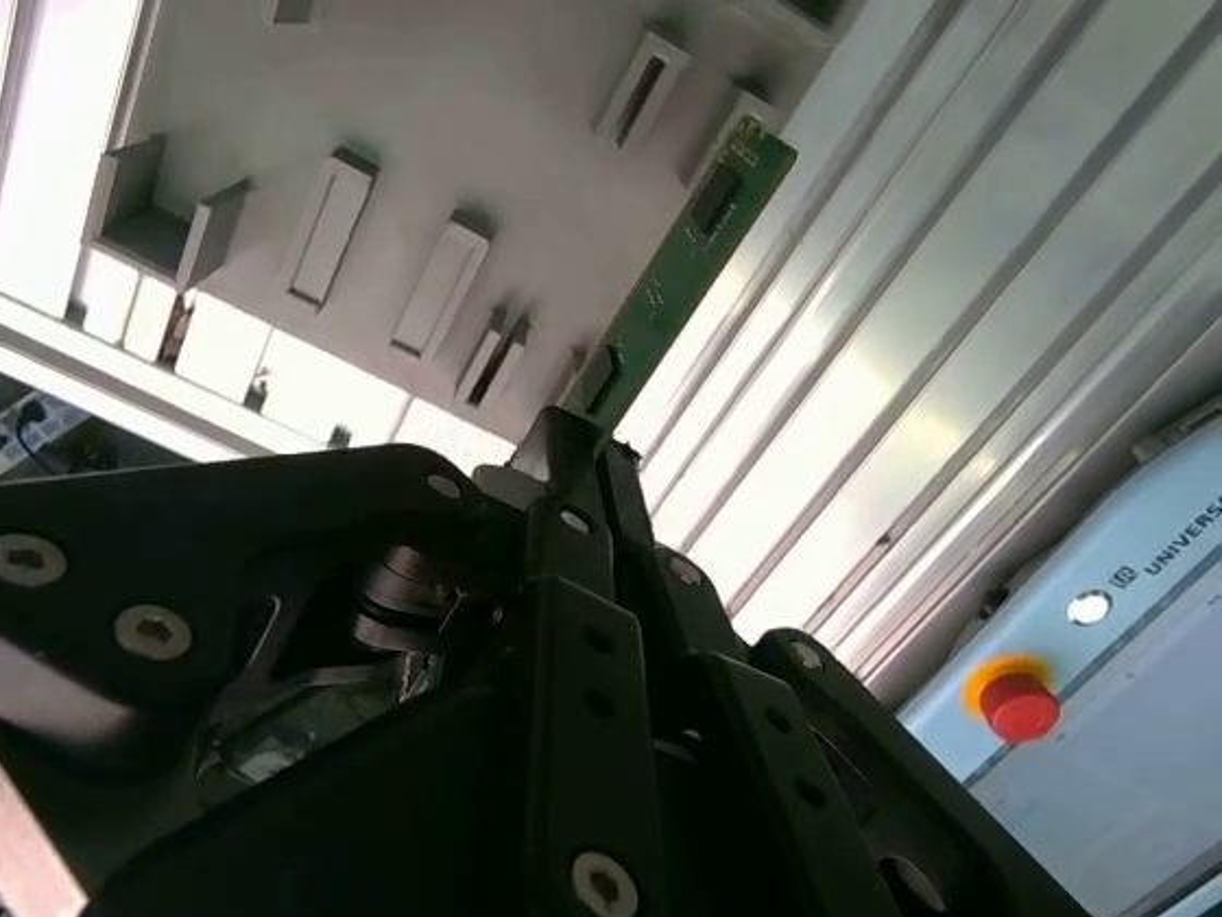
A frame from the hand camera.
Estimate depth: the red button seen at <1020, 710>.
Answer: The camera is 0.361 meters from the red button seen at <1020, 710>.
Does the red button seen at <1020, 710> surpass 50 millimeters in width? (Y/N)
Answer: N.
